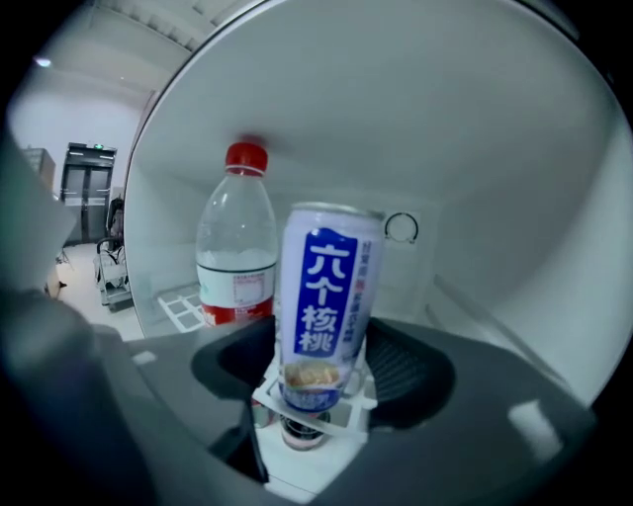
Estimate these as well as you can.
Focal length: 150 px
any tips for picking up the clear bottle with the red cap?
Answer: grip it gently around the body and keep it upright so the thin plastic doesn't crush.
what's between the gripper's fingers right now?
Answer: a blue and white drink can
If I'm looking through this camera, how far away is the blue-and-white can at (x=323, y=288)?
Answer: About 61 millimeters.
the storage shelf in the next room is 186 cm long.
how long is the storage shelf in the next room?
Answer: 186 cm
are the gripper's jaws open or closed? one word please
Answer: open
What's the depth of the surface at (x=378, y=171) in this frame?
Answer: Maybe 123 millimeters.
